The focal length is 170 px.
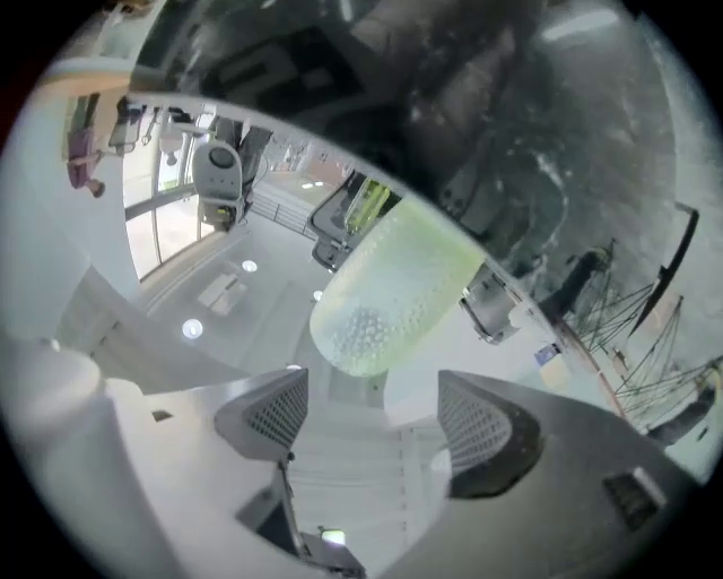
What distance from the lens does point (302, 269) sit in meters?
4.253

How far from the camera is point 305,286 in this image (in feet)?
14.754

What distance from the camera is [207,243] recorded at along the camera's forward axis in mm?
2578

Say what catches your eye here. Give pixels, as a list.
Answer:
- cup (391, 294)
